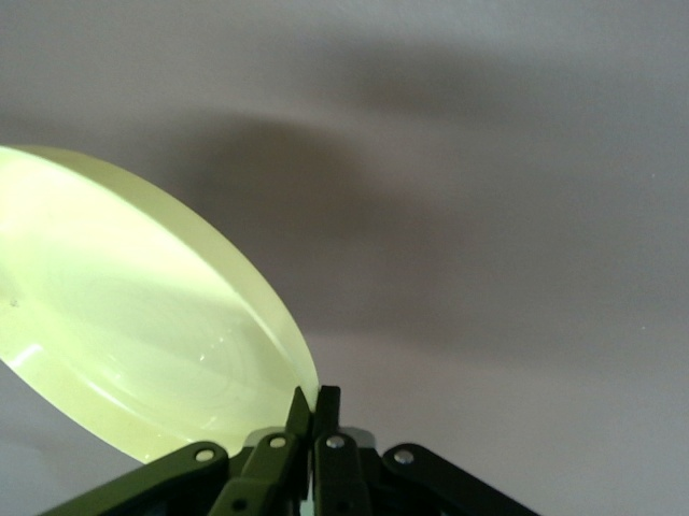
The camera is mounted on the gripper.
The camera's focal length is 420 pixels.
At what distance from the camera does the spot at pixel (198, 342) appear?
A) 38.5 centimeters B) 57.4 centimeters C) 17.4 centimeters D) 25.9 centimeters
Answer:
C
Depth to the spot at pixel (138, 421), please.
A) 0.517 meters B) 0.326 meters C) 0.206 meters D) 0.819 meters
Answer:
C
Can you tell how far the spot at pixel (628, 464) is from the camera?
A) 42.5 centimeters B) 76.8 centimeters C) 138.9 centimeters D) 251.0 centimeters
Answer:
A
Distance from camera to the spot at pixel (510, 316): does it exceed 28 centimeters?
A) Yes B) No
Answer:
A
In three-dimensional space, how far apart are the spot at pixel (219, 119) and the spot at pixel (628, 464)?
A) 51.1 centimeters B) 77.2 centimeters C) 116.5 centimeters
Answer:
A
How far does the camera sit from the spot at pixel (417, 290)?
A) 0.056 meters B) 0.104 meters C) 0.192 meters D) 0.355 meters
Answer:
D
